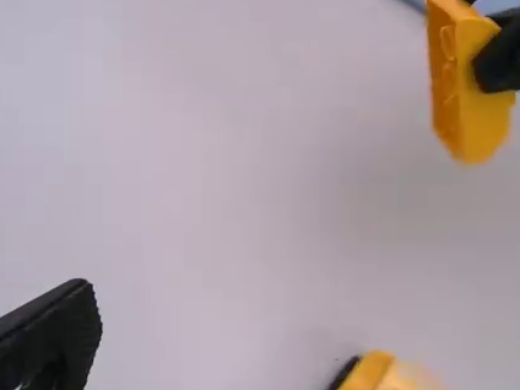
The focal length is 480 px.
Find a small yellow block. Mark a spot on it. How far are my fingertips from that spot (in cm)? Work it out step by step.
Where the fingertips would meet: at (331, 303), depth: about 9.5 cm
Small yellow block: at (470, 115), depth: about 16.5 cm
Forward = object depth - fingertip depth = 16.5 - 9.5 = 7.0 cm
Right of the fingertips: about 4.8 cm
Down from the fingertips: about -3.9 cm
Distance = sqrt(forward^2 + right^2 + down^2) = sqrt(7.0^2 + 4.8^2 + (-3.9)^2) = 9.3 cm
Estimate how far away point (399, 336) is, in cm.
26.9
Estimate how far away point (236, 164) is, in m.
0.311
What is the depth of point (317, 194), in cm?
31.5
